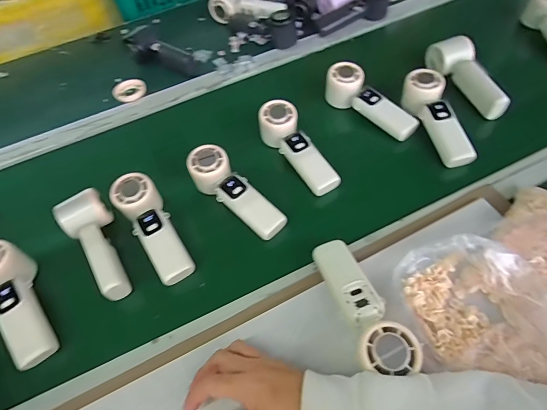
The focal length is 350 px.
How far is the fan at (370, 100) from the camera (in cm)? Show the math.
Edges: (328, 69), (405, 140)
Physical size ~ 17.0 cm
Size in pixels = sqrt((405 - 328)**2 + (140 - 69)**2) = 105 px
Distance from the camera = focal length * physical size / size in pixels = 350 * 17.0 / 105 = 56.7 cm
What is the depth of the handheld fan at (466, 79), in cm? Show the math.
Edges: (430, 45), (506, 111)
Physical size ~ 16.5 cm
Size in pixels = sqrt((506 - 430)**2 + (111 - 45)**2) = 101 px
Distance from the camera = focal length * physical size / size in pixels = 350 * 16.5 / 101 = 57.2 cm
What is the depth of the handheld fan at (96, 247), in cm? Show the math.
Edges: (71, 197), (131, 293)
Physical size ~ 15.1 cm
Size in pixels = sqrt((131 - 71)**2 + (293 - 197)**2) = 113 px
Distance from the camera = focal length * physical size / size in pixels = 350 * 15.1 / 113 = 46.8 cm
